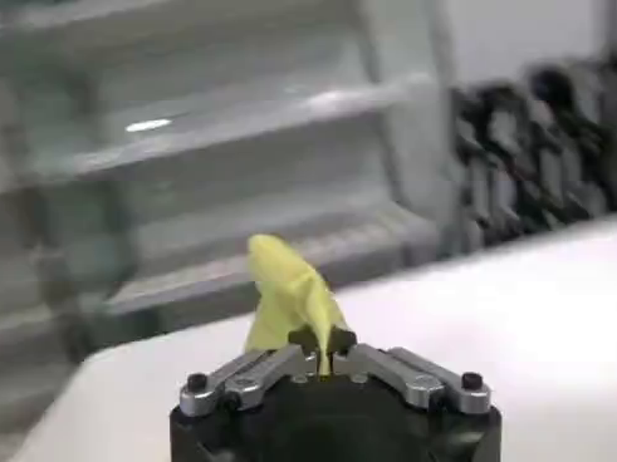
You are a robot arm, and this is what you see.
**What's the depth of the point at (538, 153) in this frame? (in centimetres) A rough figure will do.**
126

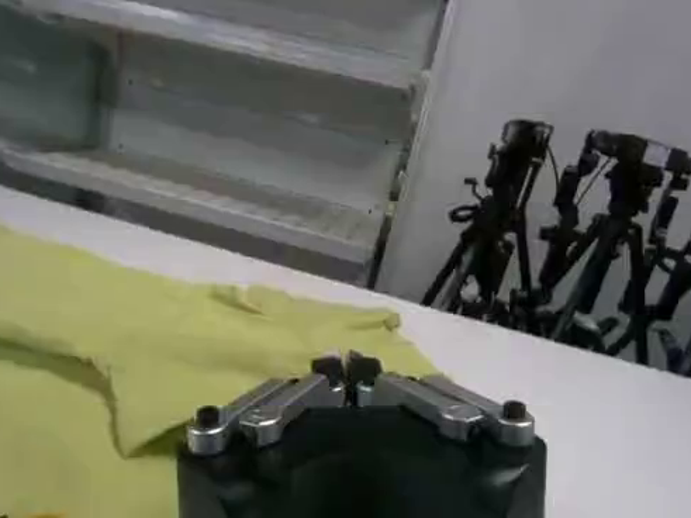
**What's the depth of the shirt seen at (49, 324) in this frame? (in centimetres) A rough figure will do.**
31

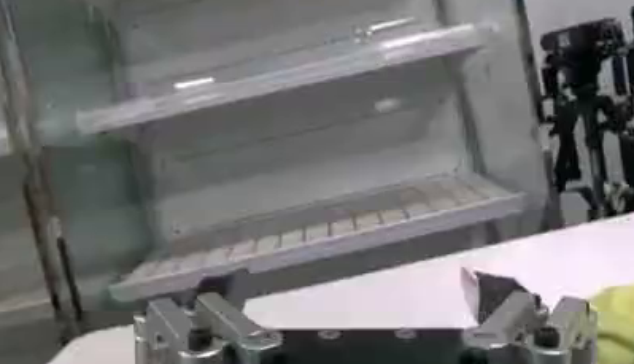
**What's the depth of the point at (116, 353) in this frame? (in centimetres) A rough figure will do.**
59

